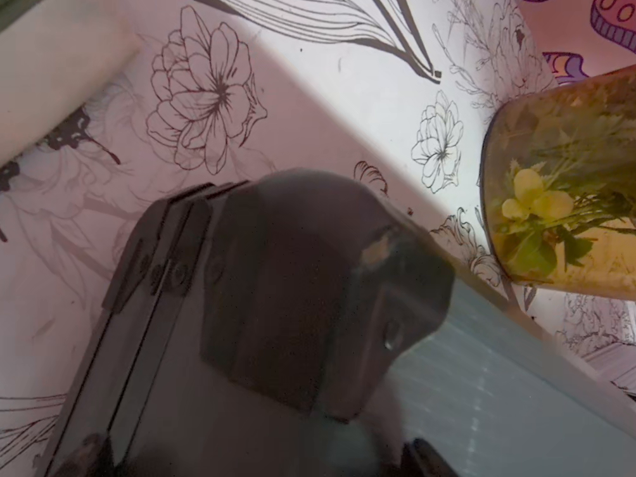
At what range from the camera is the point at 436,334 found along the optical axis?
103 millimetres

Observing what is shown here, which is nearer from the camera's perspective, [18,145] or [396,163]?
[18,145]

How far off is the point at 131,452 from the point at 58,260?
0.247ft

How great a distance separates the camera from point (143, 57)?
0.500 ft

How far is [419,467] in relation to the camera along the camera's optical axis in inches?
3.25

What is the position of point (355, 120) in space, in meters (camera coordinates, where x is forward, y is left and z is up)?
(0.233, -0.018, 0.060)

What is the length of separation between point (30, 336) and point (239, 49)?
134 millimetres

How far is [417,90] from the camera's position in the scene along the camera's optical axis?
0.271 metres

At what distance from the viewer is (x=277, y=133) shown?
0.197m

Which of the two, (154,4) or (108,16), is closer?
(108,16)

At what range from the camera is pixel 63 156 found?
0.134 metres

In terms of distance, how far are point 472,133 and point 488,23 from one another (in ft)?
0.278

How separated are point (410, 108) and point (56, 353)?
0.224m

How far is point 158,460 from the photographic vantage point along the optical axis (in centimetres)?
8.0

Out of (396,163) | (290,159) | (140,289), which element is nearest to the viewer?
(140,289)

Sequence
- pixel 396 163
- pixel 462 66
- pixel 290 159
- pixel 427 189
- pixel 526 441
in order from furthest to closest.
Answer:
pixel 462 66, pixel 427 189, pixel 396 163, pixel 290 159, pixel 526 441

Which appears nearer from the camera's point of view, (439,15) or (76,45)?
(76,45)

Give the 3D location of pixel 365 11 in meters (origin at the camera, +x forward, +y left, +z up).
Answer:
(0.239, -0.024, 0.119)

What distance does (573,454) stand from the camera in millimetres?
164

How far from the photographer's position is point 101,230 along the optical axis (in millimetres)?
142

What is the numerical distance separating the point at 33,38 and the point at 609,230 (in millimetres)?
314

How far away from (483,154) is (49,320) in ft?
0.992

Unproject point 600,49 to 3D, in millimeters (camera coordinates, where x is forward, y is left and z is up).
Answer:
(411, -246, 158)
